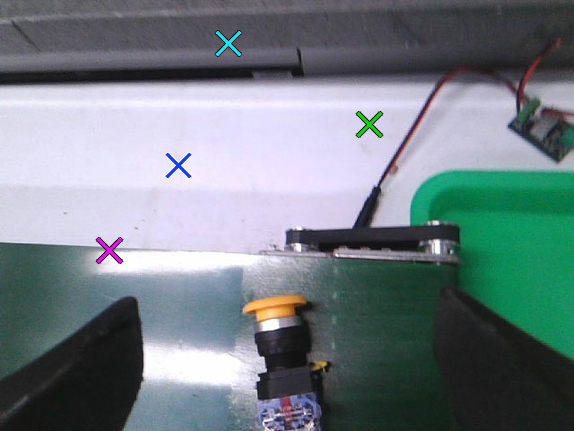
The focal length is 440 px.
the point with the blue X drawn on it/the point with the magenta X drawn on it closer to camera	the point with the magenta X drawn on it
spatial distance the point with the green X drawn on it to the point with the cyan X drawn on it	14 cm
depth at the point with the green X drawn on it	39 cm
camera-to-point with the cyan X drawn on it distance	36 cm
